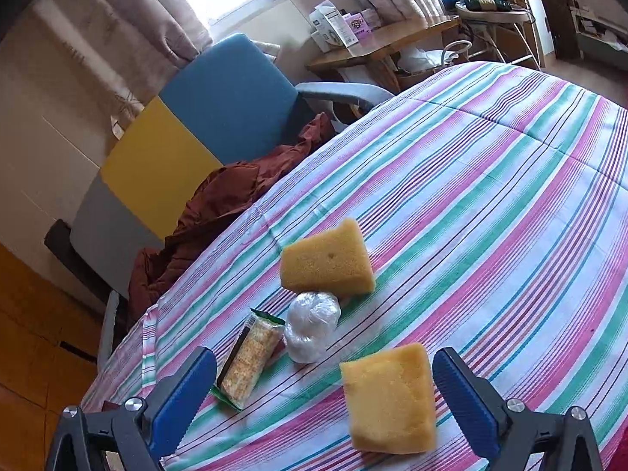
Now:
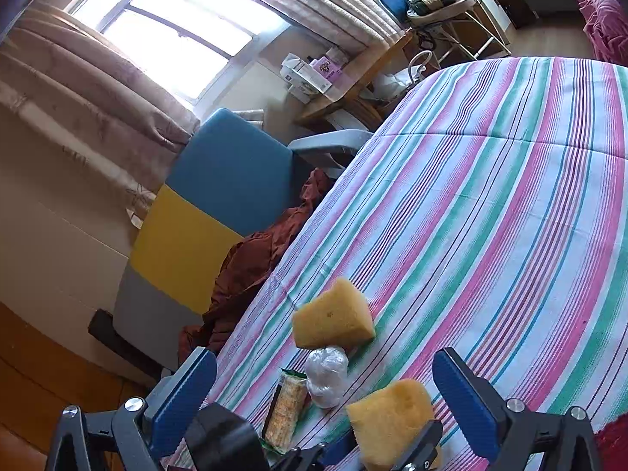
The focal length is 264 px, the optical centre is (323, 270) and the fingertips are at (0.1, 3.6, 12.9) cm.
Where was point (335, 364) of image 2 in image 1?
[326, 314]
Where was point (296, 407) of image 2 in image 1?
[264, 356]
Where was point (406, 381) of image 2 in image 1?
[417, 346]
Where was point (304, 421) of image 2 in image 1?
[269, 373]
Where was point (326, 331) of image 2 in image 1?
[323, 274]
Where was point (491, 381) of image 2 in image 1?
[499, 368]
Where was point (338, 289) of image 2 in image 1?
[347, 231]
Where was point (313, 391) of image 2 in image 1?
[292, 341]
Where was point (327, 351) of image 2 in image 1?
[320, 297]
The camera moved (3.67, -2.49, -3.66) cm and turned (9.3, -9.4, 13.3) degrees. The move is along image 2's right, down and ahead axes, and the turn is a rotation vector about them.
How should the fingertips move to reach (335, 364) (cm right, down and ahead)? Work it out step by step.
Same point in image 1: (326, 314)
Lens distortion: small
Corrected for the turn = (326, 314) rotated by (-9.3, 9.4, -13.3) degrees = (386, 353)
Parallax in x = 386 - 335 = 51 px
Pixels from centre = 386 - 323 = 63 px
Depth = (focal length * move right - pixels from centre * move ahead) / parallax = (264 * 3.67 - 63 * (-3.66)) / 51 = (968.88 - (-230.58)) / 51 = 1199.46 / 51 = 23.5 cm
Right of the camera ≈ 1.1 cm
Down from the camera ≈ 8.8 cm
From the fingertips = (right, down, depth) - fingertips = (1.1, 8.8, 23.5) - (0.1, 3.6, 12.9) = (1.0, 5.2, 10.6) cm
If I closed now, would that point be between the fingertips? no
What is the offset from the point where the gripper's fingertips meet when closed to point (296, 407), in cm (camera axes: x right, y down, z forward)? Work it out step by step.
Same point in image 1: (264, 356)
Lens distortion: large, but it has little effect on this depth
Corrected for the turn = (264, 356) rotated by (-9.3, 9.4, -13.3) degrees = (333, 411)
Parallax in x = 333 - 296 = 37 px
Pixels from centre = 333 - 323 = 10 px
Depth = (focal length * move right - pixels from centre * move ahead) / parallax = (264 * 3.67 - 10 * (-3.66)) / 37 = (968.88 - (-36.6)) / 37 = 1005.48 / 37 = 27.2 cm
Right of the camera ≈ -3.1 cm
Down from the camera ≈ 15.8 cm
From the fingertips = (right, down, depth) - fingertips = (-3.1, 15.8, 27.2) - (0.1, 3.6, 12.9) = (-3.2, 12.2, 14.3) cm
If I closed now, would that point be between the fingertips? no
